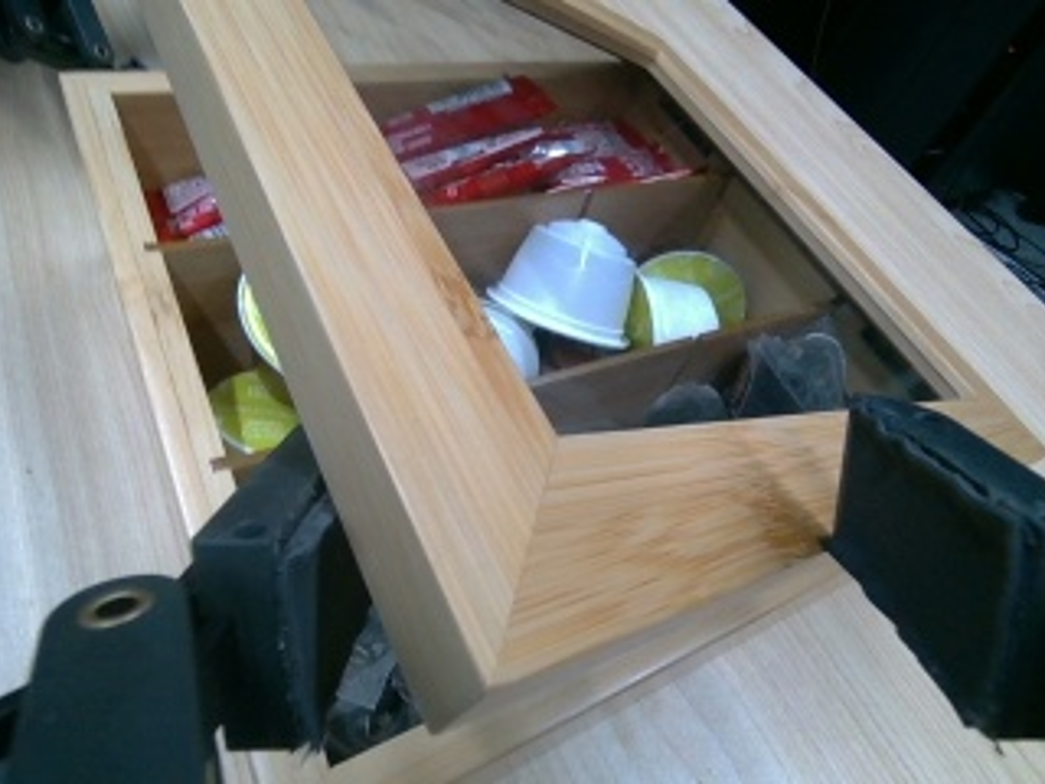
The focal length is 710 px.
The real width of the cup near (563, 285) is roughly four centimetres.
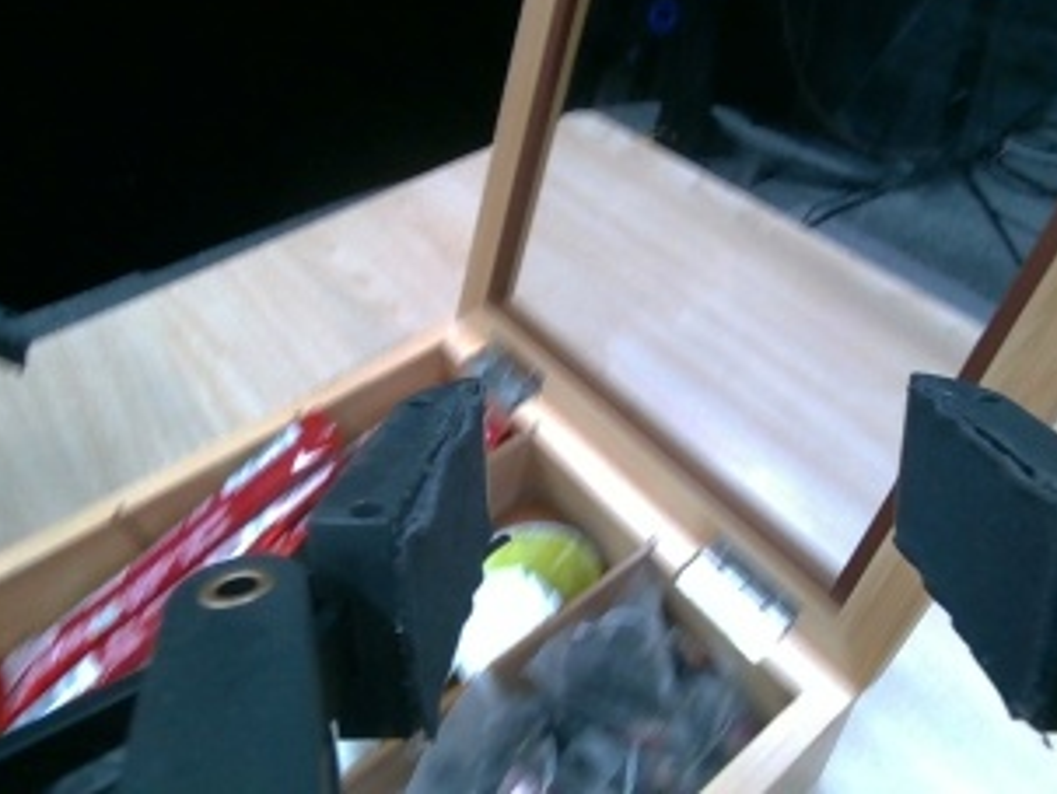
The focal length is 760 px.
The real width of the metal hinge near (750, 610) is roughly two centimetres.
